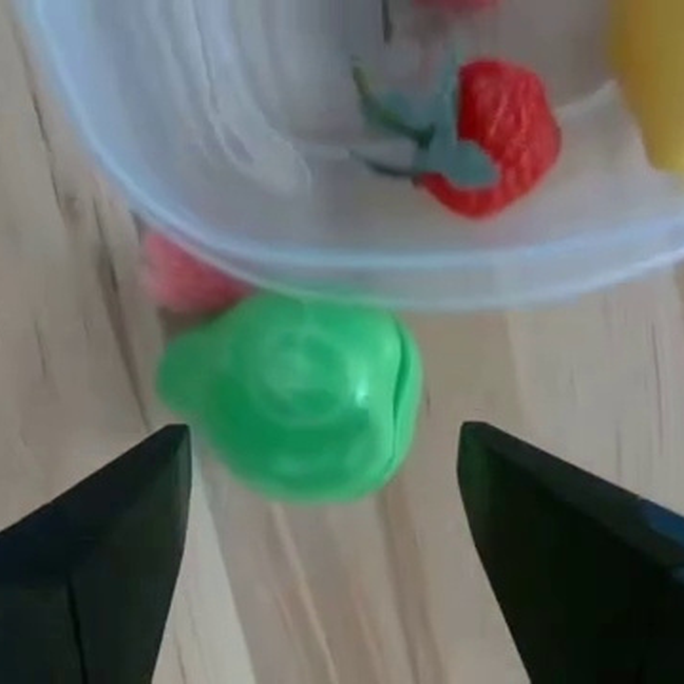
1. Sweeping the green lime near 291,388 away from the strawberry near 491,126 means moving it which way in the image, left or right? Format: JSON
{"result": "left"}
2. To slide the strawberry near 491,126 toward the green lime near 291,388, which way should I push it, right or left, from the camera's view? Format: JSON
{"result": "left"}
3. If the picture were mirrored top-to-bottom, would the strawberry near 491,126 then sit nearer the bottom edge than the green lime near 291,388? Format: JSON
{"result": "yes"}
